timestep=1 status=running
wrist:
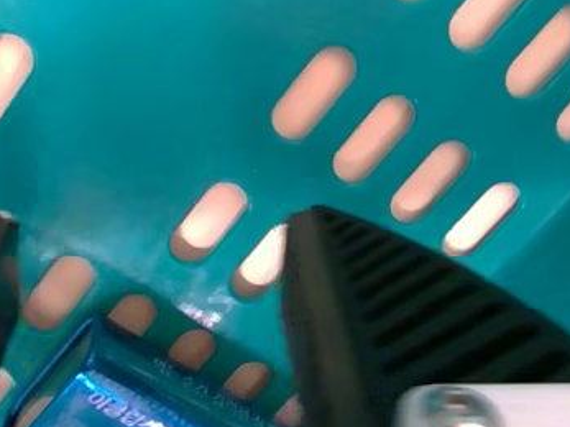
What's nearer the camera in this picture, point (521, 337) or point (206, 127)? point (521, 337)
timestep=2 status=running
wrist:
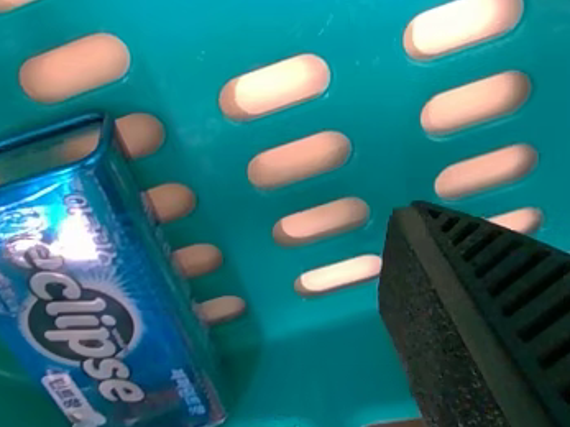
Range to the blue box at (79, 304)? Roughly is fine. 12 centimeters
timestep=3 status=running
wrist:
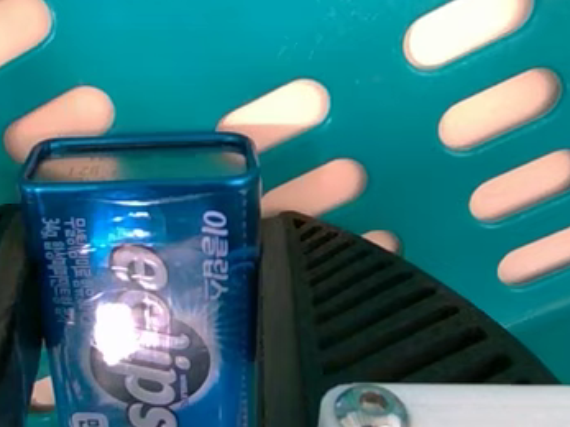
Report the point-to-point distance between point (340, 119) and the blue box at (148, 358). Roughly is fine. 6 centimeters
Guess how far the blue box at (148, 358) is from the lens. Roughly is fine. 12 centimeters
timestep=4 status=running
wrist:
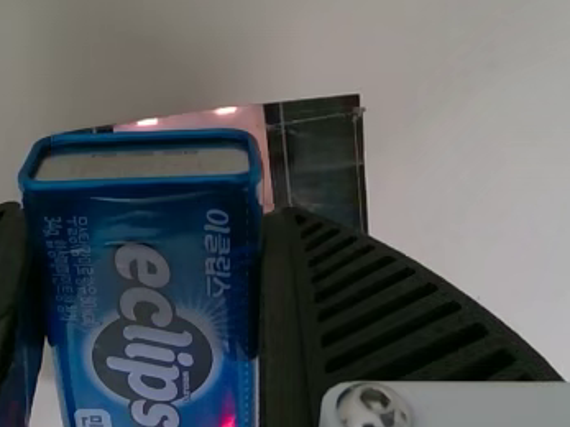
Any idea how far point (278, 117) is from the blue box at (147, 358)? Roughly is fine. 6 centimeters
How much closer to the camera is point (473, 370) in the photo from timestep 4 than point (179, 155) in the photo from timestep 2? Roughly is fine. 5 centimeters
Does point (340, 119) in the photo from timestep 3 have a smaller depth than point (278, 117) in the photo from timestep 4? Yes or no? yes
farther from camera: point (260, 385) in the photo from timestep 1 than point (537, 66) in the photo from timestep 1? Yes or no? yes
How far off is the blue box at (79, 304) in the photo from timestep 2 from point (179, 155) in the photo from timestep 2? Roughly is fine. 4 centimeters
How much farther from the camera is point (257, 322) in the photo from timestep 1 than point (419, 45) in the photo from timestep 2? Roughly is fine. 4 centimeters
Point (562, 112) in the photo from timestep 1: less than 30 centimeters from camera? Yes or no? yes
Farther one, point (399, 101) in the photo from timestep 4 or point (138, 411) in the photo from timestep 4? point (399, 101) in the photo from timestep 4
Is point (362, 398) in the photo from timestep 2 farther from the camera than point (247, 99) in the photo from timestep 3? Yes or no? yes
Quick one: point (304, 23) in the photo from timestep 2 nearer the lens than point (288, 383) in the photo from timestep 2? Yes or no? yes
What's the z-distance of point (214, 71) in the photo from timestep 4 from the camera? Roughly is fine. 14 centimeters
